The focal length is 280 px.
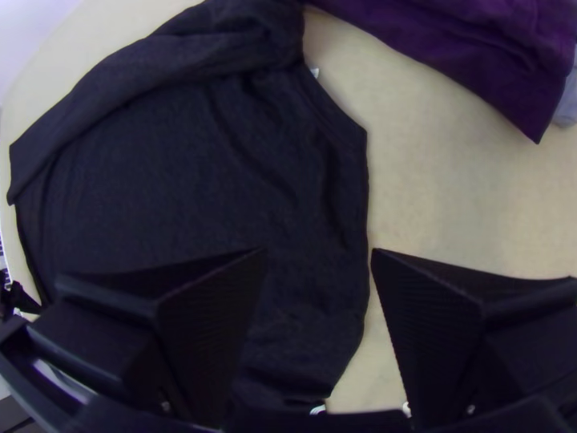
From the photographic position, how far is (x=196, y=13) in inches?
7.40

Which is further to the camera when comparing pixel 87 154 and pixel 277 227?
pixel 87 154

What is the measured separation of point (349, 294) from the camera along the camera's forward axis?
0.723 feet

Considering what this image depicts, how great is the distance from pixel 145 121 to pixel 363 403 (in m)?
0.37

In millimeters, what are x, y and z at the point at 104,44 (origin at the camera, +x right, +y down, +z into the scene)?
(-270, -224, 265)

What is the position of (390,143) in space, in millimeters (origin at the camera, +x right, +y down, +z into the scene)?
(80, -56, 200)

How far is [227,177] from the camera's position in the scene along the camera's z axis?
23.3 centimetres

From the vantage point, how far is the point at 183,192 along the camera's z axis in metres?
0.25

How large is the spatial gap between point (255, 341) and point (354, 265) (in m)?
0.12

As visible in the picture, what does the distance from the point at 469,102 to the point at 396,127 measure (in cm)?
7.1

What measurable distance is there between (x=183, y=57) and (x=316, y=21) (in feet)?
0.40

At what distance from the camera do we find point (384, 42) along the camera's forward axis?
0.585 feet

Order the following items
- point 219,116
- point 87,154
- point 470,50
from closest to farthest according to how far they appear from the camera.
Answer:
point 470,50
point 219,116
point 87,154

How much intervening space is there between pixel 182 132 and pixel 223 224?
9.5cm

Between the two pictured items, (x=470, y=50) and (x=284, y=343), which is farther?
(x=284, y=343)

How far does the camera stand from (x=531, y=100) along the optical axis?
128 millimetres

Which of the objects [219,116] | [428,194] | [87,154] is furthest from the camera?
[87,154]

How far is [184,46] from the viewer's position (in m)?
0.20

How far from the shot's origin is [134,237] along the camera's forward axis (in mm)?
272

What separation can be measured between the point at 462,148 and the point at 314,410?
0.954 feet

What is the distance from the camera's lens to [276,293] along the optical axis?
0.24m

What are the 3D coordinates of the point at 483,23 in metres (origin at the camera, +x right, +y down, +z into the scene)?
(0.131, -0.130, 0.117)

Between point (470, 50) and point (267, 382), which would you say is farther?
point (267, 382)
